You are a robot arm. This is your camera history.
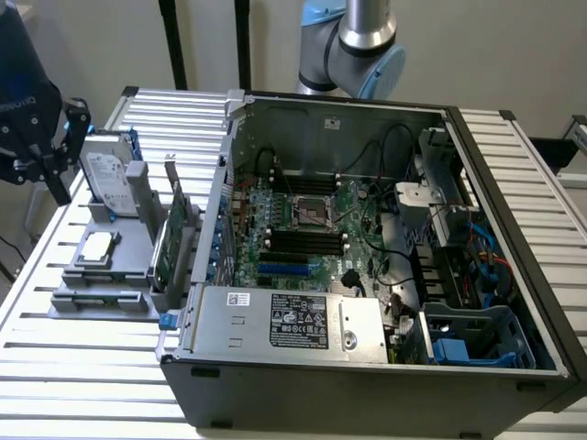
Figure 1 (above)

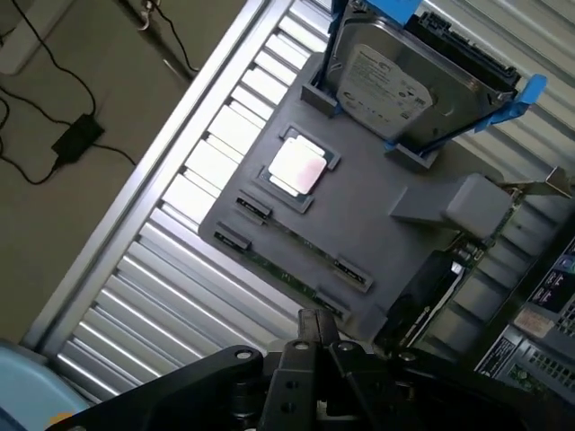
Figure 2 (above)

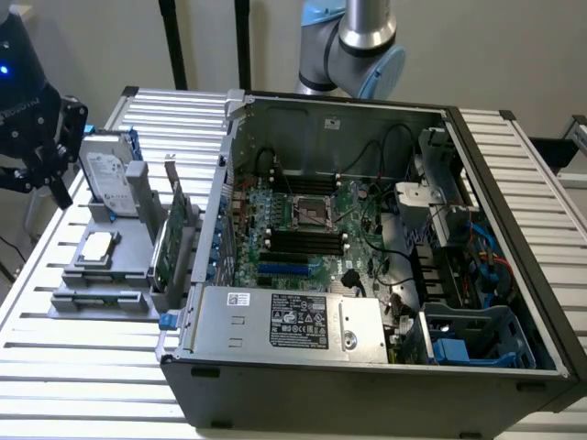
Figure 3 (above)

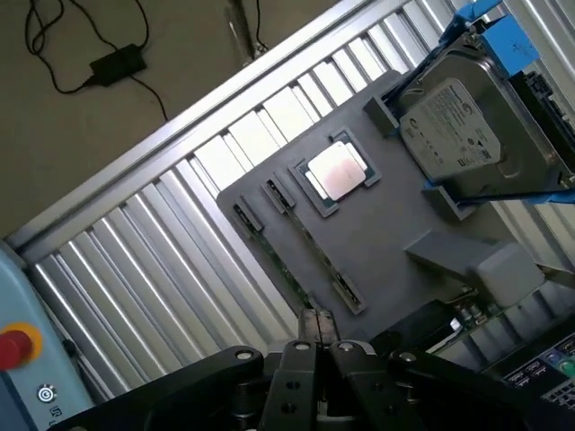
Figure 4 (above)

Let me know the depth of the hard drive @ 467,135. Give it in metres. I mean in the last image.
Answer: 0.226 m
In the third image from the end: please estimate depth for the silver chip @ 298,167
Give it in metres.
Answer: 0.316 m
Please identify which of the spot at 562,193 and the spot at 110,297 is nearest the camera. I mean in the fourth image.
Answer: the spot at 562,193
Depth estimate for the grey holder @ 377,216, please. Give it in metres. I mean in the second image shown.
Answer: 0.330 m
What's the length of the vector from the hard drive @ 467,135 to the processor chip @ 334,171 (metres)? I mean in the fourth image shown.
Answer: 0.114 m
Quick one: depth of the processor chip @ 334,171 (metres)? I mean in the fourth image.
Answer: 0.312 m
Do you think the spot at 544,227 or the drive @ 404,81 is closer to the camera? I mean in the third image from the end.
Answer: the drive @ 404,81
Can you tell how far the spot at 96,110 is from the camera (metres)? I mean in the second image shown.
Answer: 1.200 m
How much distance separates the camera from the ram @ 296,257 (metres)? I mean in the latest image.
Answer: 0.330 m
